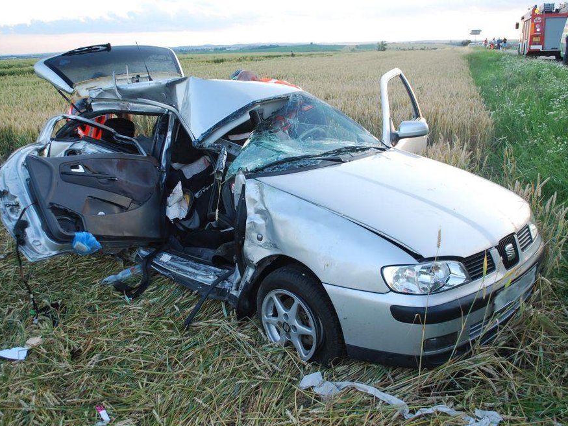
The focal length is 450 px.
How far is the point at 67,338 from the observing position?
308cm

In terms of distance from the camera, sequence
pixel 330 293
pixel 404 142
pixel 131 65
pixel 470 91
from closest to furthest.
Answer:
1. pixel 330 293
2. pixel 404 142
3. pixel 131 65
4. pixel 470 91

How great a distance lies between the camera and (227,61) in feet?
141

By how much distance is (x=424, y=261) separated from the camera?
2180mm

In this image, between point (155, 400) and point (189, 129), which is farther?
point (189, 129)

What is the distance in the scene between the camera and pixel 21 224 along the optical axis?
3.02 m

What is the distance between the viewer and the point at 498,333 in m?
2.46

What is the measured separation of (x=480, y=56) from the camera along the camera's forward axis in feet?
107

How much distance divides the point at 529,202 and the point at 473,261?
1.99 meters

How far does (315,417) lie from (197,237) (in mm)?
1902

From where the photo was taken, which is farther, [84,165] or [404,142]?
[404,142]

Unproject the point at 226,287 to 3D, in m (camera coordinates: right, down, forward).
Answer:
(-0.39, 0.50, 3.07)

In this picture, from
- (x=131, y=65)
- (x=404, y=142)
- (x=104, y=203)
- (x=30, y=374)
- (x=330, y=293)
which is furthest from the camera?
(x=131, y=65)

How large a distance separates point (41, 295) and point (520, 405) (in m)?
3.53

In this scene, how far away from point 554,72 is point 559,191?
9851mm

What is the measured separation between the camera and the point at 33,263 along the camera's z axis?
14.1ft

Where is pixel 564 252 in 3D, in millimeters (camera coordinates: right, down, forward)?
(2094, 298, 3416)

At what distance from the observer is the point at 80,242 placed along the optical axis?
9.78ft

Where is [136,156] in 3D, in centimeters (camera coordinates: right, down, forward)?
(-121, -47, 369)

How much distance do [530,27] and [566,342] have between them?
3296 cm

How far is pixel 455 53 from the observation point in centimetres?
4759

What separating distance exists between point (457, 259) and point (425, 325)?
0.37 m

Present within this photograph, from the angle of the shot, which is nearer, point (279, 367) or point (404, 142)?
point (279, 367)
